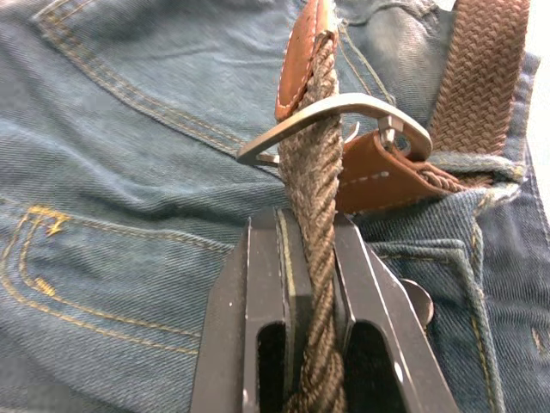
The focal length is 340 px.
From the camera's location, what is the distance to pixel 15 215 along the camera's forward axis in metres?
0.146

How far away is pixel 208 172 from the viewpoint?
0.165 metres

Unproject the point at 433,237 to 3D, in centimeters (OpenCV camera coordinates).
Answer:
(4.6, 0.9, 9.6)

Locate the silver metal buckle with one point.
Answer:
(345, 117)

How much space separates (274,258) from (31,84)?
0.193 metres

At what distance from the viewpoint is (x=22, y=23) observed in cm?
19.0

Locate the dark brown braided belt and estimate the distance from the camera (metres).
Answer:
(308,185), 0.072 metres

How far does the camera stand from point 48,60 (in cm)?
19.0

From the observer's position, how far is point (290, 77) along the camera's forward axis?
0.086 m

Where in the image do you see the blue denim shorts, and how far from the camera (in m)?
[111, 172], 0.160 m

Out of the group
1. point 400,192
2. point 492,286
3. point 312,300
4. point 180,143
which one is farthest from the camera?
point 180,143

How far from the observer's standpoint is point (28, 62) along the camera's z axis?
7.39 inches

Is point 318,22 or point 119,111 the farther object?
point 119,111

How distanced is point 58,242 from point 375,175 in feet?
0.420

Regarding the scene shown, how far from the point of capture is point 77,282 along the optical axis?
13.1 cm

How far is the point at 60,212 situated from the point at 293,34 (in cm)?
12.4

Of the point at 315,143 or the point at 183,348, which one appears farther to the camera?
the point at 183,348

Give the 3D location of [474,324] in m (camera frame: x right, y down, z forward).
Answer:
(0.051, 0.030, 0.085)

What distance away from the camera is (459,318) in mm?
87

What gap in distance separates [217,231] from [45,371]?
0.256 feet
